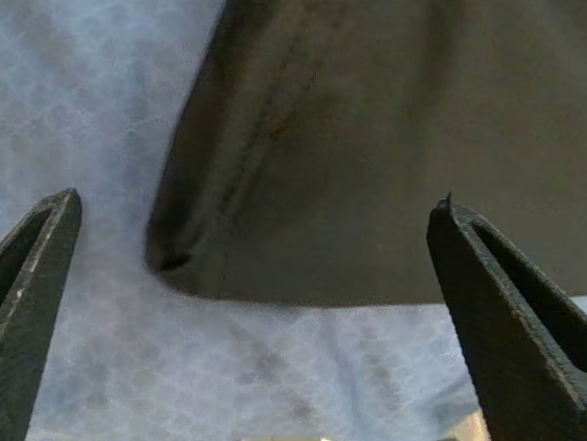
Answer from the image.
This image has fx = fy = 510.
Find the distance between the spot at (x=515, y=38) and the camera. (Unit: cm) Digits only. 17.4
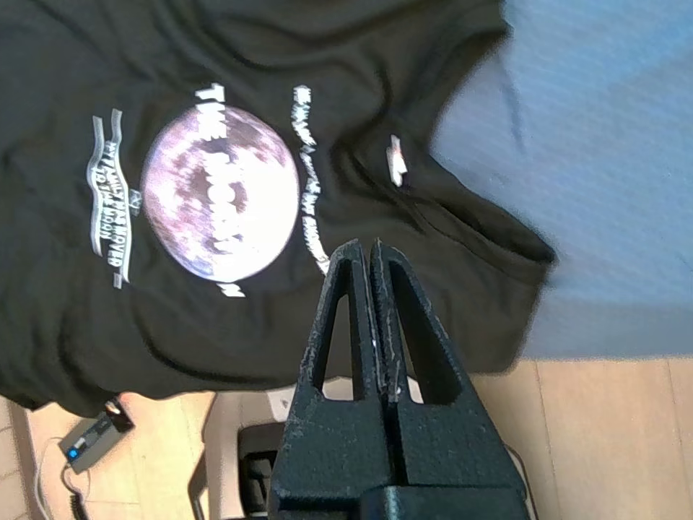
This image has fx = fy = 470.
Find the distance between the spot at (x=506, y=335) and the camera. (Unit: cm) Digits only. 31.0
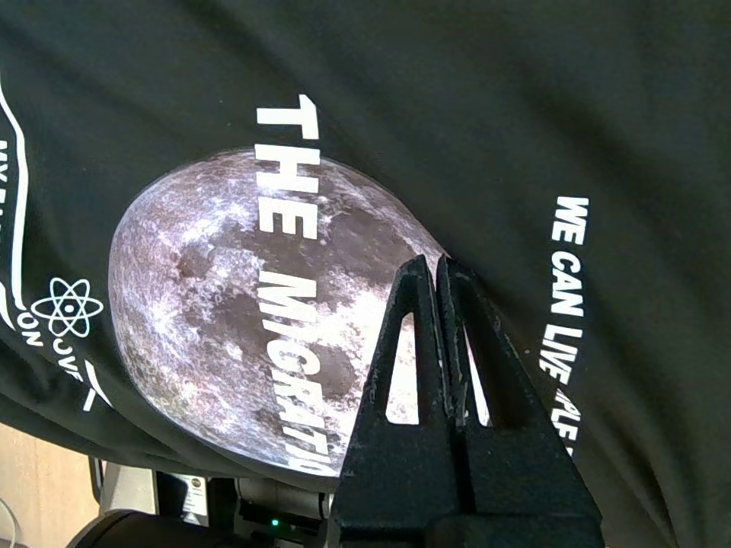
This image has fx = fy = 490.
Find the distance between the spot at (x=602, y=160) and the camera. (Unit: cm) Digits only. 10.6
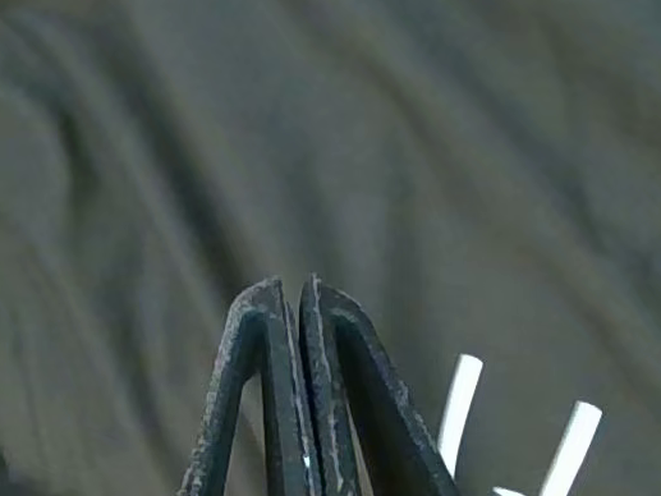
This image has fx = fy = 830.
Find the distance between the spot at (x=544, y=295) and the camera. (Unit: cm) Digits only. 16.6
